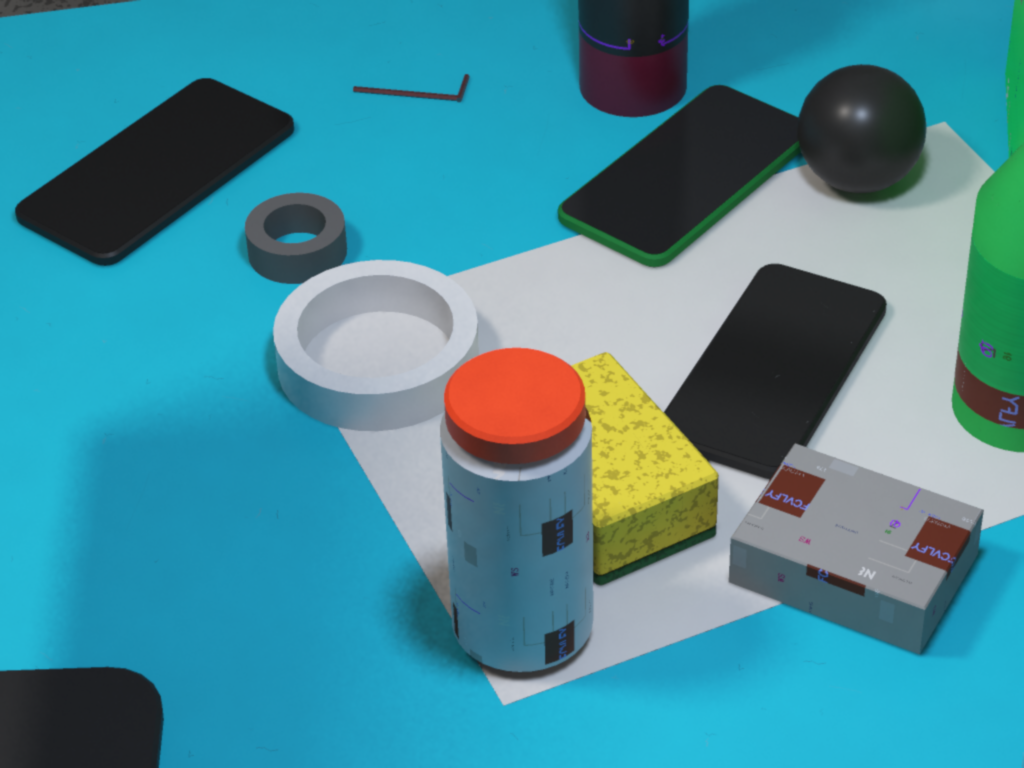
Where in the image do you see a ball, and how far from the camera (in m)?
[861,128], 1.283 m

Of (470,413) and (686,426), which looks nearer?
(470,413)

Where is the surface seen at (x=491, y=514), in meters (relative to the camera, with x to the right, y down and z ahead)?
(-0.008, 0.053, 1.021)

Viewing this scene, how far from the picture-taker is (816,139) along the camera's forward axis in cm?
129.7

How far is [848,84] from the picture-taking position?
1.292 m

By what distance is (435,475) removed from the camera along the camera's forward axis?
1182 millimetres

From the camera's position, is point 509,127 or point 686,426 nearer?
point 686,426

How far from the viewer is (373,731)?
1069mm

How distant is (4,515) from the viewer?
1.171m

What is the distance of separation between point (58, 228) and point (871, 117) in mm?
423

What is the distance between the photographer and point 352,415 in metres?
1.200

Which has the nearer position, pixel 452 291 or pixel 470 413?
pixel 470 413

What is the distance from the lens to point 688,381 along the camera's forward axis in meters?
1.213

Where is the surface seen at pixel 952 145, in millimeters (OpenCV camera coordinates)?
(237, -128, 1359)

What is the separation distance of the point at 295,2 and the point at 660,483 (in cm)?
48.8

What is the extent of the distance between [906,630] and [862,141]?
30.3cm

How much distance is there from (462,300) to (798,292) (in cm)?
16.8

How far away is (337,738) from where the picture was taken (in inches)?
42.01
